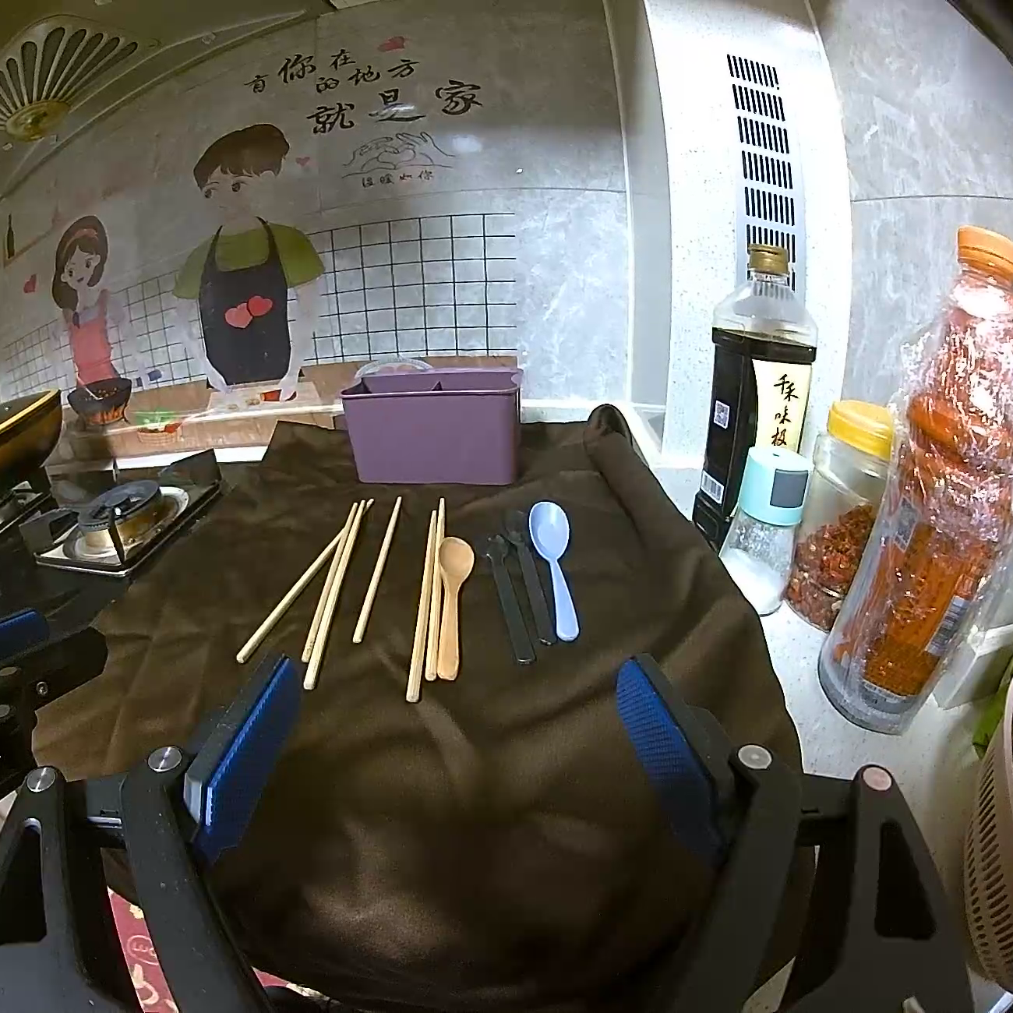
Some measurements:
- the purple bin est. width (inches): 7
- dist the purple bin @ column 435, row 433 to the blue spoon @ column 553, row 562 (inches): 8
- far object the wooden spoon @ column 454, row 601 vs the purple bin: purple bin
- depth of the blue spoon @ column 553, row 562 (inches): 15
